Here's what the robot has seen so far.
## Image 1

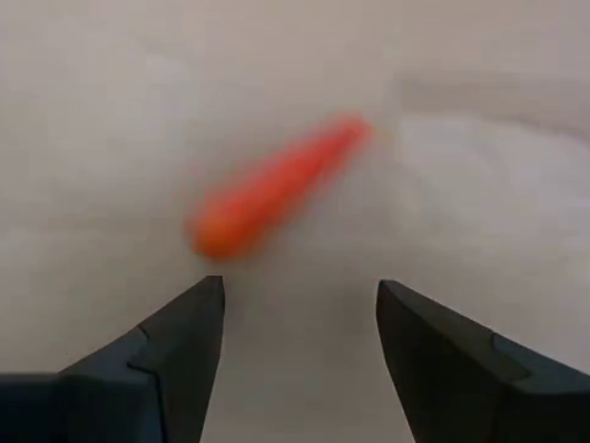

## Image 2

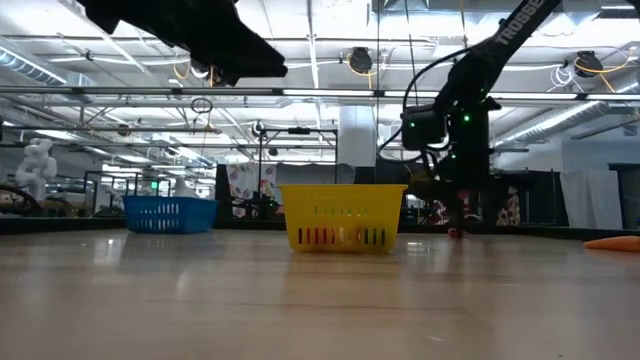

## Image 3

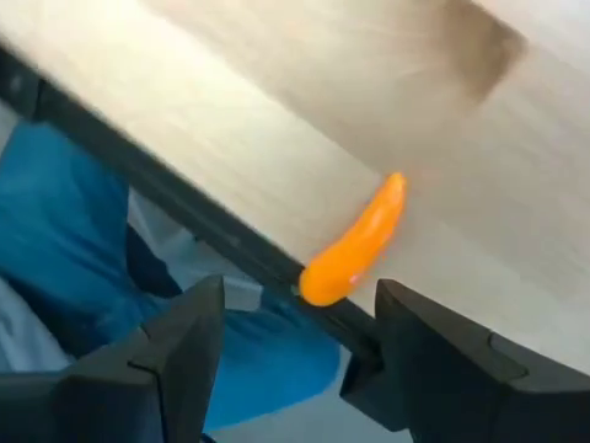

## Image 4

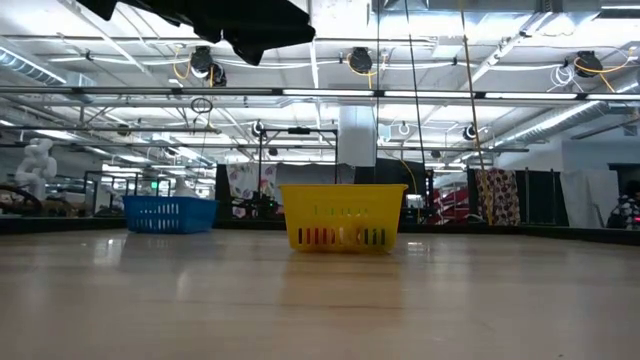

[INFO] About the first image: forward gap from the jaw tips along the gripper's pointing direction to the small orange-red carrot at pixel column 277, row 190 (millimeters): 10
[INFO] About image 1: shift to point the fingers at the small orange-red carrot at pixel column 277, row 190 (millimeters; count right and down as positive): -8, -26
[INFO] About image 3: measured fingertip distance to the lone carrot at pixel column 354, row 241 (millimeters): 27
